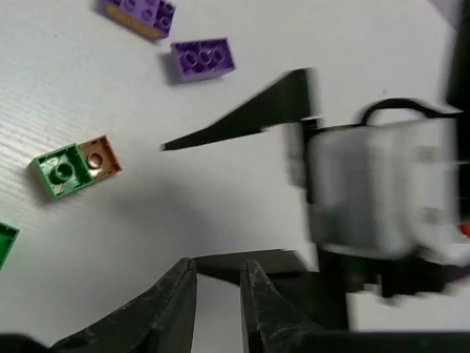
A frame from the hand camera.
Q: If this image were a map with north pointing up, which of the small purple lego @ <201, 60> or the long purple lego @ <129, 3> would lie further north?
A: the small purple lego
B: the long purple lego
A: B
Q: Is it false that the long purple lego @ <129, 3> sits right of the photo's centre?
A: yes
B: no
A: A
Q: Which gripper side, right or left, should face away from the long purple lego @ <129, 3> for a sideways push, as the camera sees it?
A: right
B: left
A: A
Q: If the image is revealed gradually from the bottom up, which of the small purple lego @ <201, 60> or the long purple lego @ <129, 3> appears first?
A: the small purple lego
B: the long purple lego
A: A
